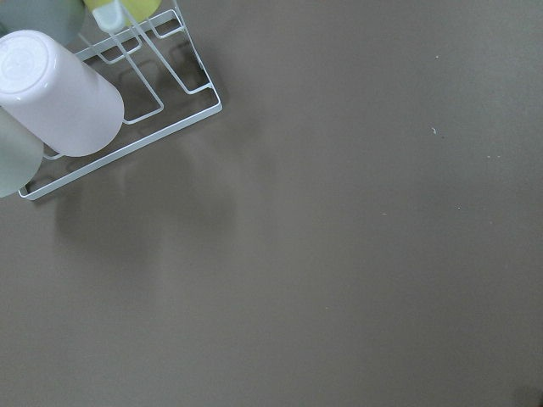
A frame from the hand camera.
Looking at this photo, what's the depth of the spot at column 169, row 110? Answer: 43.3 cm
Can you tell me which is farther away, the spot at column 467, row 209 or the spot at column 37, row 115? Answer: The spot at column 467, row 209
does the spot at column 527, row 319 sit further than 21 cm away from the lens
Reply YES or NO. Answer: YES
